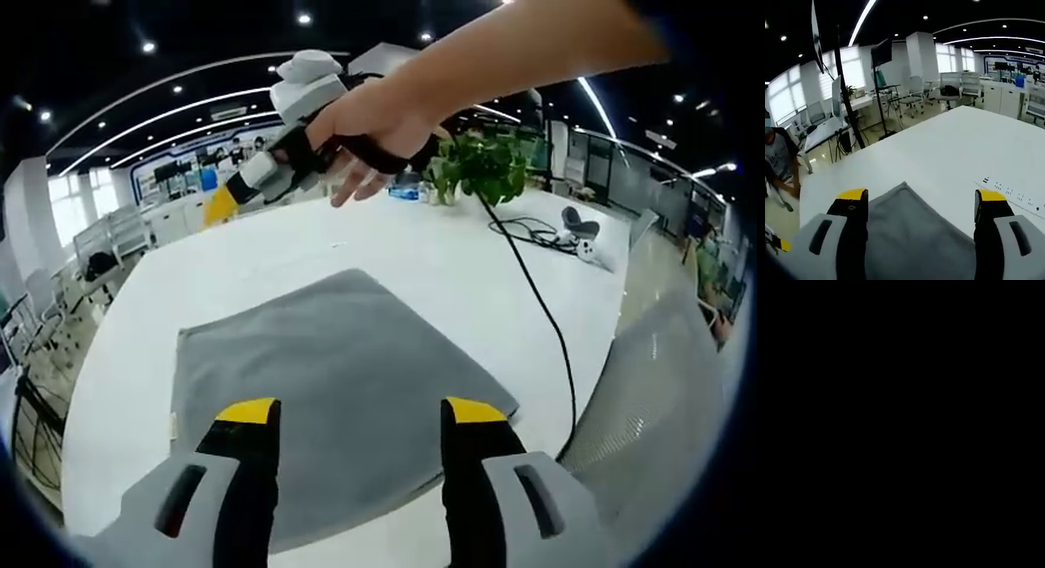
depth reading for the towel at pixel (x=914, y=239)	20.9 cm
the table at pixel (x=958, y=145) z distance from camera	47.5 cm
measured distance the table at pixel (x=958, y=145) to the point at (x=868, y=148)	40.6 cm
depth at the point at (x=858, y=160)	50.8 cm
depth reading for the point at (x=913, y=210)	28.0 cm
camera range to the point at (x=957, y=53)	470.5 cm
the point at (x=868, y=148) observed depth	57.3 cm
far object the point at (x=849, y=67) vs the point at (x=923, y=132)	the point at (x=849, y=67)
